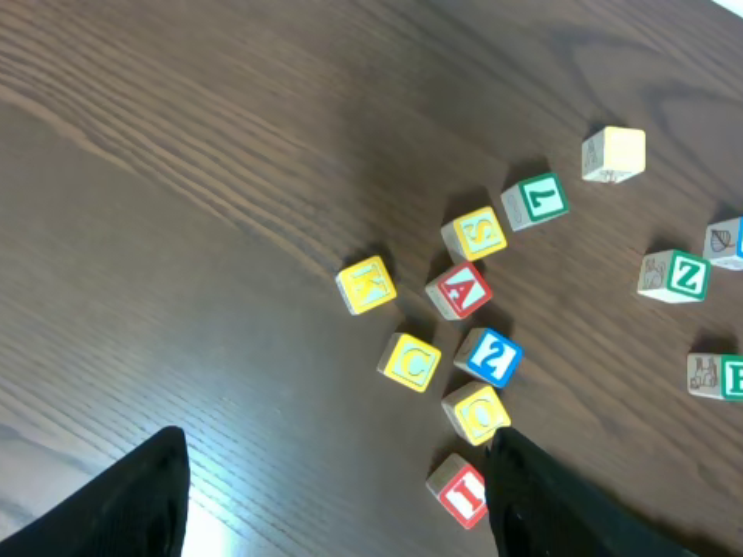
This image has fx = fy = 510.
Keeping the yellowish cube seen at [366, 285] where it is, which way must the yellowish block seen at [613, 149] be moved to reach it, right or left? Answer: Left.
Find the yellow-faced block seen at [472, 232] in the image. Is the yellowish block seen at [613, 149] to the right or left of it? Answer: Right.
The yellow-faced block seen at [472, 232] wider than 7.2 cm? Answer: No.
